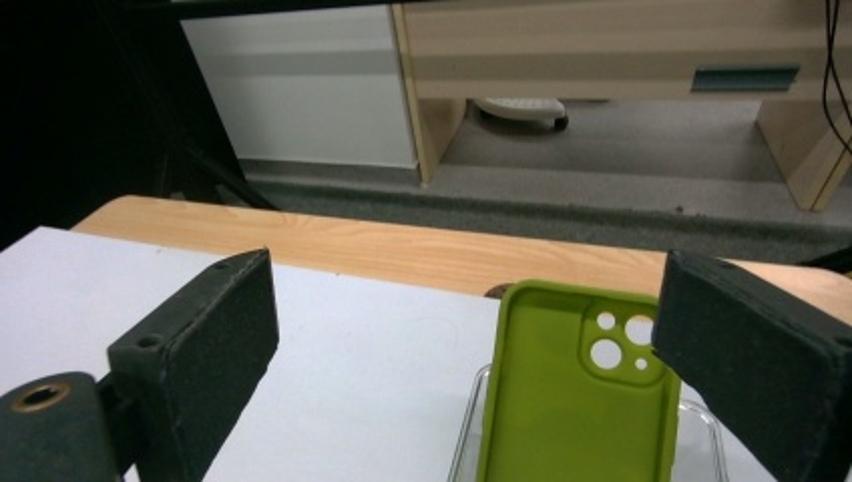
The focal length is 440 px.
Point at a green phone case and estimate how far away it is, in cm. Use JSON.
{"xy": [577, 388], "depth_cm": 19.2}
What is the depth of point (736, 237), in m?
1.224
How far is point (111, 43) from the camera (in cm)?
124.5
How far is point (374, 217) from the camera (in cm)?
153.9
